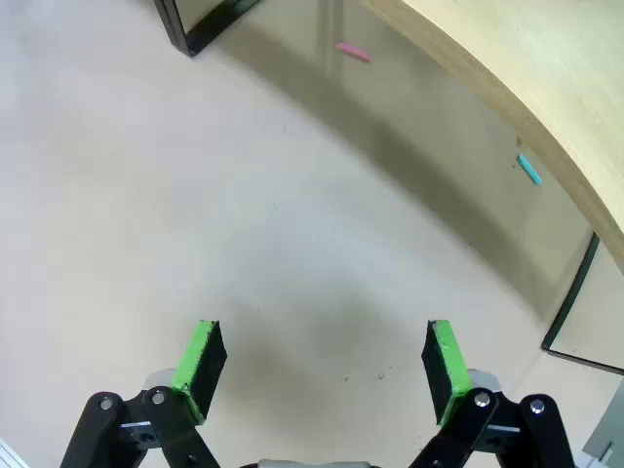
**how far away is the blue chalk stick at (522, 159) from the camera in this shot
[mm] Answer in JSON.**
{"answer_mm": 269}

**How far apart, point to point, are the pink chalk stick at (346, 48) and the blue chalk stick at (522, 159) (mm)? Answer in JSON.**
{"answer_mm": 180}

